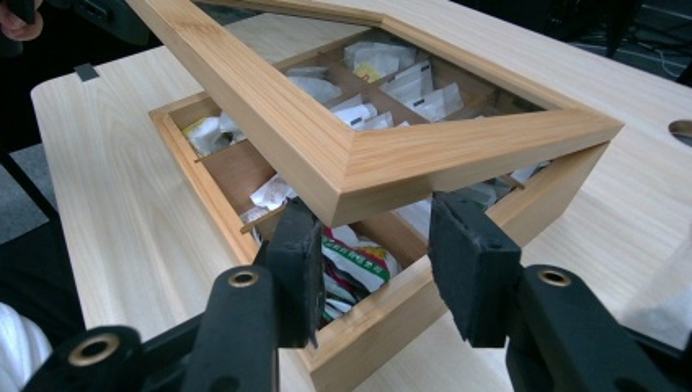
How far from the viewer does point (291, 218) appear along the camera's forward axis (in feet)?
0.277

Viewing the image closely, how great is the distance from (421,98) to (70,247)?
30.1 centimetres

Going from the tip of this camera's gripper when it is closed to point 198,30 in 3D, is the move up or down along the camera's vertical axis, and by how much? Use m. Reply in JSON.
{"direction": "up", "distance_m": 0.085}

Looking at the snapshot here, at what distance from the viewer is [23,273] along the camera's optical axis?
1.009 ft

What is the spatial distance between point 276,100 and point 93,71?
49.0 cm

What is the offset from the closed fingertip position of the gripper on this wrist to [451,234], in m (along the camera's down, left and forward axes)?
(0.002, -0.015, -0.032)

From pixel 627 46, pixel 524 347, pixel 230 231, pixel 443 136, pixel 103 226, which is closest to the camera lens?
pixel 524 347

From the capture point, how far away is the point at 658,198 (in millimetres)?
288

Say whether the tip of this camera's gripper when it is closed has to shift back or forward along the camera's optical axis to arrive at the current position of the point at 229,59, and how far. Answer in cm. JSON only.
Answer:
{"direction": "forward", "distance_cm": 2.8}

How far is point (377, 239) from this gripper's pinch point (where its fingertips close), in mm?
99

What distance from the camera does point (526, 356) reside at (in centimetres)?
6.7

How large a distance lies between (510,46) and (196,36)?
1.448 feet

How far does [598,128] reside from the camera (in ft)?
0.665

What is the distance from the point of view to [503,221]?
0.604ft

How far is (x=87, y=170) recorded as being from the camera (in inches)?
13.19

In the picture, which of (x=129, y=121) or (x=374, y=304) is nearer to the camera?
(x=374, y=304)

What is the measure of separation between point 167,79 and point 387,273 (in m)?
0.415

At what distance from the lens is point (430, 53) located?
30.3cm

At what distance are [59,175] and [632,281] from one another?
48.1 centimetres

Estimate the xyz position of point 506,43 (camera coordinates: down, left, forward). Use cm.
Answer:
(-20.6, -21.9, 47.7)

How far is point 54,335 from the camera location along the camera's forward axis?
277 mm

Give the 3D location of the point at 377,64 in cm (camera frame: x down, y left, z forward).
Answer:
(-11.2, -2.8, 30.4)

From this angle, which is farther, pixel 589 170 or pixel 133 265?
pixel 133 265

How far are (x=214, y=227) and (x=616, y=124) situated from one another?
0.941 feet

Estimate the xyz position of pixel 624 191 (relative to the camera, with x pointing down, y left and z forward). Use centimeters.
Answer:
(-0.3, -23.3, 29.3)

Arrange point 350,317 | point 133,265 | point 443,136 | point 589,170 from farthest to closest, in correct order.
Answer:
point 133,265, point 589,170, point 350,317, point 443,136

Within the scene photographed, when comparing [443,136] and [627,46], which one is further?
[627,46]
